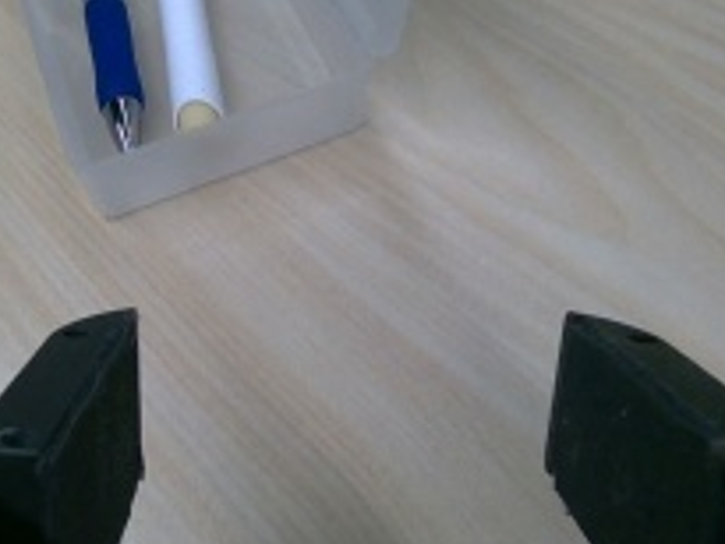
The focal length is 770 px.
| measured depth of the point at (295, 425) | 0.15 meters |
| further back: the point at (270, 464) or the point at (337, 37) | The point at (337, 37) |
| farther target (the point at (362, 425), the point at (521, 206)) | The point at (521, 206) |
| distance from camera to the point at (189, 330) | 0.17 meters |
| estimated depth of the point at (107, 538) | 0.08 meters |
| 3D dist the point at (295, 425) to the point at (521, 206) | 0.07 meters |
